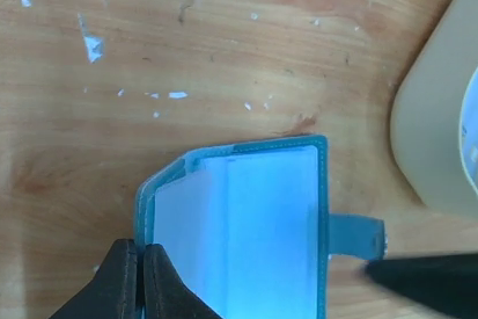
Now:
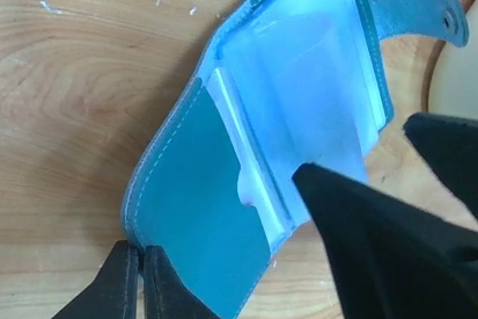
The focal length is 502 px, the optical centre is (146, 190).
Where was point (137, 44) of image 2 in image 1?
[69, 127]
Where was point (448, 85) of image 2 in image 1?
[404, 126]
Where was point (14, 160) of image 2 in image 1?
out of view
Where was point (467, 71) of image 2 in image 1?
[418, 112]
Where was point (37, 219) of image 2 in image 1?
out of view
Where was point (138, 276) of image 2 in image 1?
on the gripper
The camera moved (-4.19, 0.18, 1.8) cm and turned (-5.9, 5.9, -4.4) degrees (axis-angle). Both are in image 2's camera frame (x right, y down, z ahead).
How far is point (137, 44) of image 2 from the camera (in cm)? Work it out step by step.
Match in image 1: (69, 127)
Lens distortion: small
Corrected for the turn = (69, 127) rotated by (5.9, -5.9, 4.4) degrees = (20, 64)
Disparity in x = 20 - 137 = -117 px
Pixels from centre = 20 - 146 = -126 px
Depth = (focal length * move right - pixels from centre * move ahead) / disparity = (502 * (-4.19) - (-126) * 1.8) / (-117) = (-2103.38 - (-226.8)) / (-117) = -1876.58 / (-117) = 16.0 cm
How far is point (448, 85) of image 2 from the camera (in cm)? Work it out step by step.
Match in image 1: (404, 126)
Lens distortion: small
Corrected for the turn = (404, 126) rotated by (5.9, -5.9, 4.4) degrees = (351, 94)
Disparity in x = 351 - 448 = -97 px
Pixels from centre = 351 - 146 = 205 px
Depth = (focal length * move right - pixels from centre * move ahead) / disparity = (502 * (-4.19) - 205 * 1.8) / (-97) = (-2103.38 - 369) / (-97) = -2472.38 / (-97) = 25.5 cm
